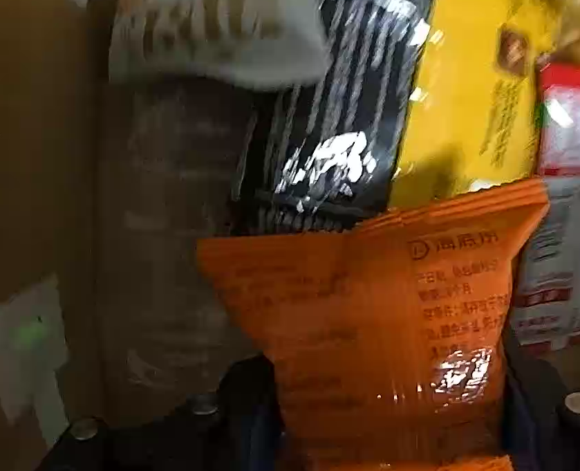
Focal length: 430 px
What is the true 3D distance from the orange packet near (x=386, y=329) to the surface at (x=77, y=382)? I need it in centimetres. 10.4 cm
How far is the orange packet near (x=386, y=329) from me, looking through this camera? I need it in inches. 3.4 in
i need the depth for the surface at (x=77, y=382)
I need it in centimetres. 12.2 cm
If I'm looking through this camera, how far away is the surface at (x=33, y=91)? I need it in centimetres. 8.7 cm
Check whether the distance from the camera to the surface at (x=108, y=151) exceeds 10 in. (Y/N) N
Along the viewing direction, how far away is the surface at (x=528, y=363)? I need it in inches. 3.4 in
